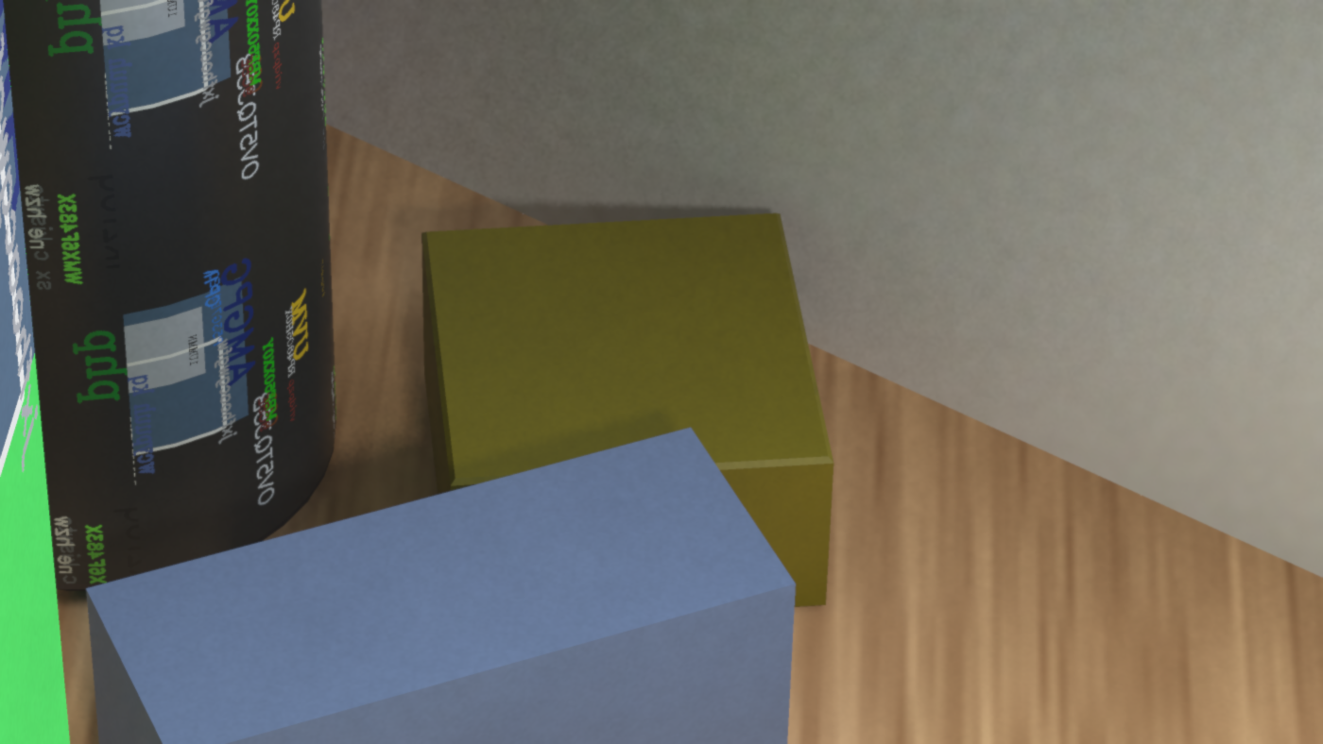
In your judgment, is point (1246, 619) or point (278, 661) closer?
point (278, 661)

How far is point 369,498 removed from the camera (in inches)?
25.27

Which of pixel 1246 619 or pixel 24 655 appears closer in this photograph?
pixel 24 655

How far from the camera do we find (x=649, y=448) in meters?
0.585

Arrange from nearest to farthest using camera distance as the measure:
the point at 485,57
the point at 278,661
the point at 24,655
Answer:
the point at 24,655, the point at 278,661, the point at 485,57

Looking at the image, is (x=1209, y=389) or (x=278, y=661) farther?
(x=1209, y=389)

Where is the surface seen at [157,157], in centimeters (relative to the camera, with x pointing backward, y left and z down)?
(-57.7, 6.4, -2.7)

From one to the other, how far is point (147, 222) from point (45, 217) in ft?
0.043

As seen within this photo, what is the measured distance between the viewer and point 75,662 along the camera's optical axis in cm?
61.5

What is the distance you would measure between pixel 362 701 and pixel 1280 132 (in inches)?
5.71

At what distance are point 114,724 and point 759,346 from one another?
0.112 m

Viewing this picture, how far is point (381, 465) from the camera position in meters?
0.647

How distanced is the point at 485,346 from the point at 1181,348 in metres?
0.096

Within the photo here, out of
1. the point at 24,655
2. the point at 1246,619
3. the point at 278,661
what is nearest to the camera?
the point at 24,655

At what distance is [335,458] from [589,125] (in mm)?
66

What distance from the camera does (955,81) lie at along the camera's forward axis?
24.58 inches

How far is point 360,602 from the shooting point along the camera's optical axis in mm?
561

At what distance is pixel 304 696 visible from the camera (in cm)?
54.8

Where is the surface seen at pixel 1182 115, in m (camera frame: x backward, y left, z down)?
(-0.603, -0.069, -0.034)

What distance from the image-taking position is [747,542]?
0.571m

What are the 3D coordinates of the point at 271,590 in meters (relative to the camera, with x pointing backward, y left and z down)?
(-0.563, 0.048, 0.027)

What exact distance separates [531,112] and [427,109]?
0.070 feet

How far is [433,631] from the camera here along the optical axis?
1.830ft
